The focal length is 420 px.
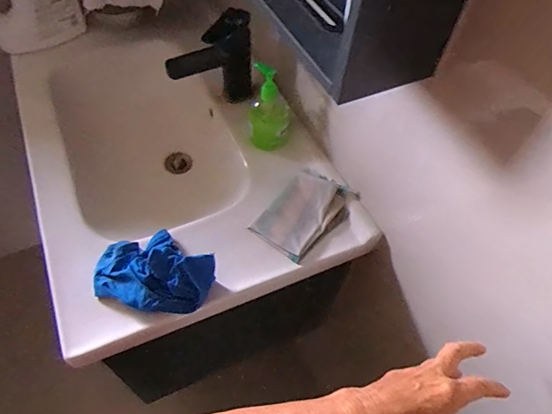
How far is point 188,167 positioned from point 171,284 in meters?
0.421

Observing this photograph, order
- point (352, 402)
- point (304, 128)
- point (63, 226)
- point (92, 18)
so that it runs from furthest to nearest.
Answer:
1. point (92, 18)
2. point (63, 226)
3. point (304, 128)
4. point (352, 402)

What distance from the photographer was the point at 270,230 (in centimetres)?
65.5

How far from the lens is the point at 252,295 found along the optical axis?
0.610m

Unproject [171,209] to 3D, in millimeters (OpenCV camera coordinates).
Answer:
(-236, 7, 931)

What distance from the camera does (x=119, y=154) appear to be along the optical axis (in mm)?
906

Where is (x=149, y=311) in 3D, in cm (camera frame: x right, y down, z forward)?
(-17.1, 14.1, 55.7)

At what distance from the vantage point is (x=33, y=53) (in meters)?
0.891

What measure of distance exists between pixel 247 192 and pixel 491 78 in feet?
1.287

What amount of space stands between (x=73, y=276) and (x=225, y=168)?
1.279ft

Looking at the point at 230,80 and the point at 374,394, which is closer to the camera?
the point at 374,394

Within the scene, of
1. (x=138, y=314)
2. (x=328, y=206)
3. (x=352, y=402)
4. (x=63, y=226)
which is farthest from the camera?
(x=63, y=226)

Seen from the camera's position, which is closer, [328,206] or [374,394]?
[374,394]

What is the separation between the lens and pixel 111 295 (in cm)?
56.8

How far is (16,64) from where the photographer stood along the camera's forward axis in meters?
0.861

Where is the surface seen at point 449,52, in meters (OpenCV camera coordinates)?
(0.169, -0.150, 0.424)

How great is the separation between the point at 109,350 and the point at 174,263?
0.472 feet

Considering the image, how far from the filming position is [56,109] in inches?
35.53

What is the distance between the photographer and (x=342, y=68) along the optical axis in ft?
1.282

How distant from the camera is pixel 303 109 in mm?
742

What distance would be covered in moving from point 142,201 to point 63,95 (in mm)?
308

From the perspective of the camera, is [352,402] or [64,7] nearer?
[352,402]

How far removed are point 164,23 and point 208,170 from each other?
0.348 m
